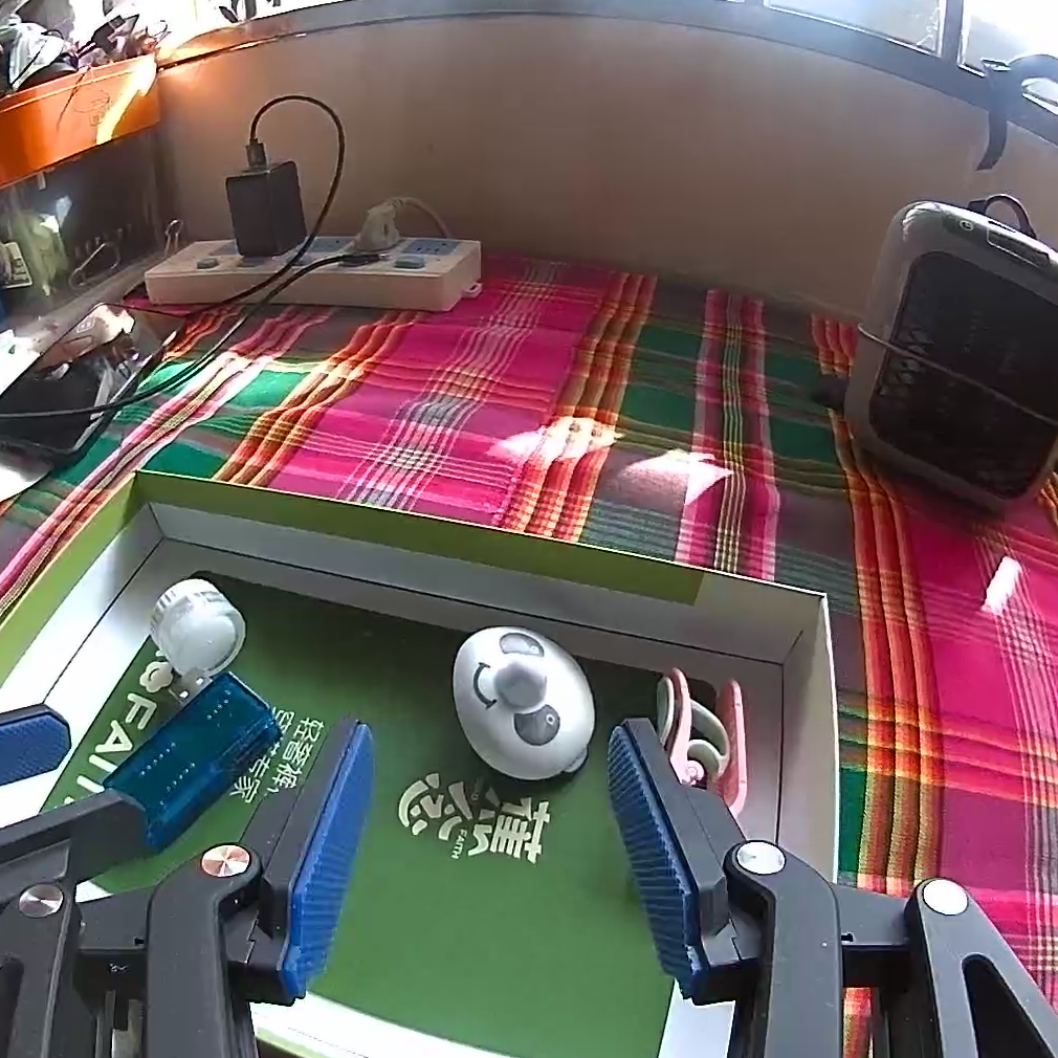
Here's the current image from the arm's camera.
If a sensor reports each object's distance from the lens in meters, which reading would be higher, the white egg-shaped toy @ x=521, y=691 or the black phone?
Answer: The black phone.
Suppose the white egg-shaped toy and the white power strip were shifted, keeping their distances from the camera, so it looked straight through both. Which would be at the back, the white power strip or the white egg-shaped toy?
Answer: The white power strip.
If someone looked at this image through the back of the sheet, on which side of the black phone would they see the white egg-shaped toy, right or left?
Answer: Left.
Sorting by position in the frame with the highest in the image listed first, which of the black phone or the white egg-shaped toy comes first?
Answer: The black phone.
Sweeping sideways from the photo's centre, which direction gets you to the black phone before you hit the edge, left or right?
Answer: Left.
